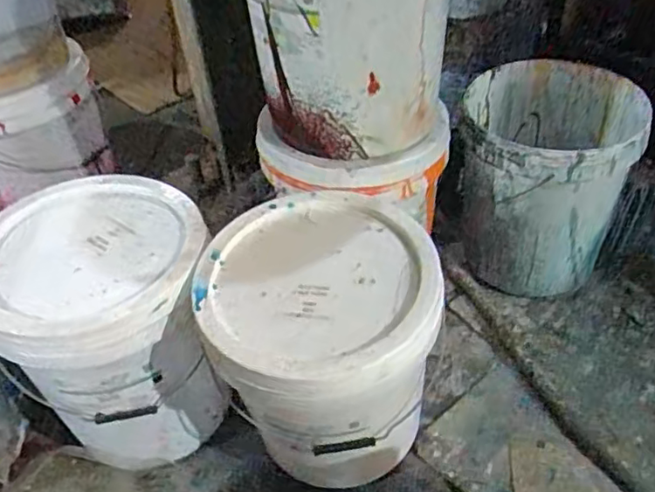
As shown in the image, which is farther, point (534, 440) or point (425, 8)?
point (534, 440)

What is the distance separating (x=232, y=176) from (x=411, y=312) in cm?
72.8

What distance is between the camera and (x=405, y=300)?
71.6cm

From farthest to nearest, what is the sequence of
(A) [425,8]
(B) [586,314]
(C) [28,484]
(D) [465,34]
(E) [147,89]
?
1. (E) [147,89]
2. (D) [465,34]
3. (B) [586,314]
4. (C) [28,484]
5. (A) [425,8]

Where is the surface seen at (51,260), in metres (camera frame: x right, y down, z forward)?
(-0.367, 0.021, 0.838)

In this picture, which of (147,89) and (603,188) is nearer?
(603,188)

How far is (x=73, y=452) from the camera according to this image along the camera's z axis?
1.011 m

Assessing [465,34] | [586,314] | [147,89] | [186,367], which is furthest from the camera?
[147,89]

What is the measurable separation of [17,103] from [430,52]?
0.791 m

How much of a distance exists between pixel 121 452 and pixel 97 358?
226mm

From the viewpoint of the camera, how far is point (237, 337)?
2.336 ft

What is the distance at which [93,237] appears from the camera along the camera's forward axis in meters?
0.868

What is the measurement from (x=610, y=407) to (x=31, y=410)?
0.971m

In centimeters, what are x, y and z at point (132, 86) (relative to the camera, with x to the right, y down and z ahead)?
(-57.4, -47.0, 186.3)

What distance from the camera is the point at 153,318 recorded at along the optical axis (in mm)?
767

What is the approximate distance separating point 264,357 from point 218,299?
0.118m

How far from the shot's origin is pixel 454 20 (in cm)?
129.2

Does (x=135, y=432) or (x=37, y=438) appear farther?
(x=37, y=438)

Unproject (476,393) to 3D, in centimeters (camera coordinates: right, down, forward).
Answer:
(25.8, 25.5, 102.5)

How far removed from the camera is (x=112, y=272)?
0.815 metres

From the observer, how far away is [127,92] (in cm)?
188.9

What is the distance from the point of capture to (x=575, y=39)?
1.477 m

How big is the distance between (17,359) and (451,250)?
0.801m
